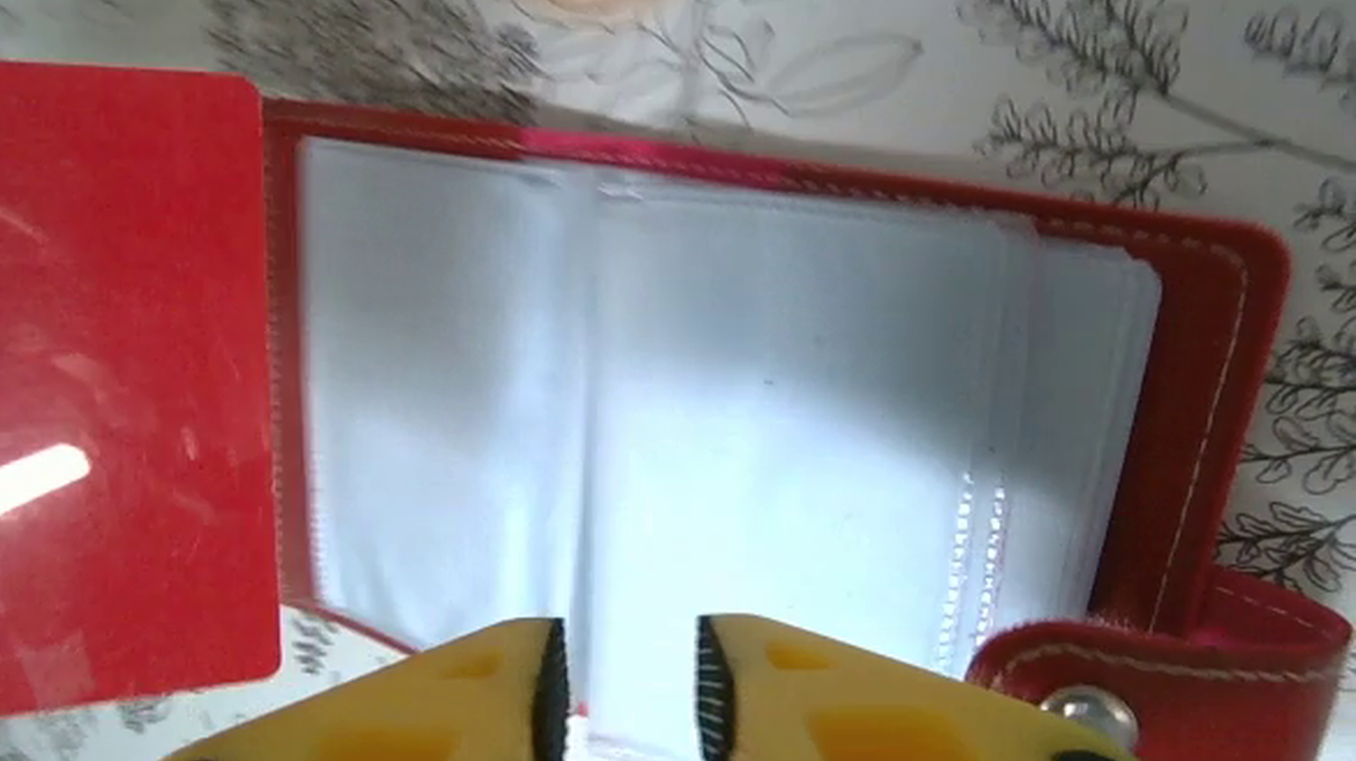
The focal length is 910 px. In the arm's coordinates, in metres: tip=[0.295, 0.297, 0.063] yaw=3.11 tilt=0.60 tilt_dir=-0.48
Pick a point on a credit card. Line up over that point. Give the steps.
Credit card: at (72, 429)
Where the gripper would land: (779, 517)
Offset right in the image ~ -0.071 m
Offset up in the image ~ 0.018 m
Image right, in the arm's axes = (cos(yaw), sin(yaw)) = (cos(3.11), sin(3.11)) = (-1.000, 0.032)
Image up, in the arm's axes = (-sin(yaw), cos(yaw)) = (-0.032, -1.000)
Move = offset right * image right + offset up * image up = -0.071 * (-1.000, 0.032) + 0.018 * (-0.032, -1.000) = (0.070, -0.020) m
Goal = tip + move = (0.295, 0.297) + (0.070, -0.020) = (0.365, 0.277) m
Distance to move = sqrt(0.070**2 + (-0.020)**2) = 0.073 m
Lined up to begin with (within 0.02 m)? 0.073 >= 0.02, so no
